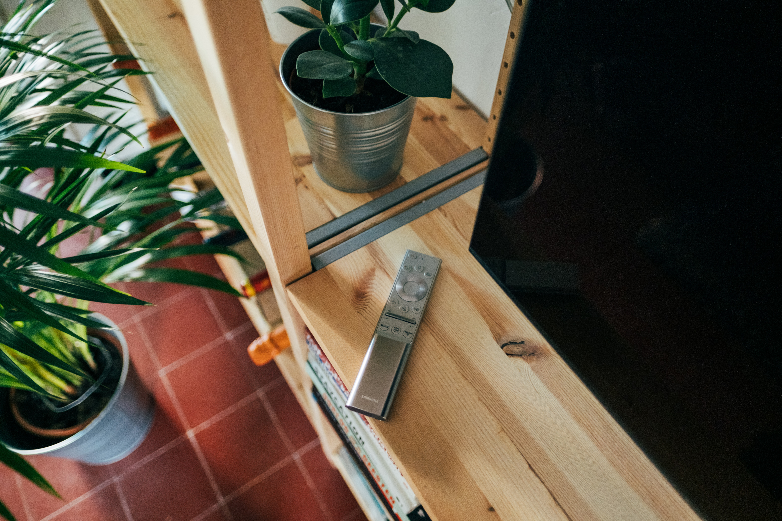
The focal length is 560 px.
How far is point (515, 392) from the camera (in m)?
0.47
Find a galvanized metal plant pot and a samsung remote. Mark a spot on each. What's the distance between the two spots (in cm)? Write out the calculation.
Galvanized metal plant pot: at (350, 134), depth ≈ 50.2 cm
Samsung remote: at (394, 336), depth ≈ 48.3 cm
Difference in the image plane ≈ 18.3 cm
Depth difference = 50.2 - 48.3 = 1.9 cm
Straight-line distance = √(difference in the image plane² + depth difference²) = √(18.3² + 1.9²) = 18.4 cm
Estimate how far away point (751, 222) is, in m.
0.30
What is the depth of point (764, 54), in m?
0.27
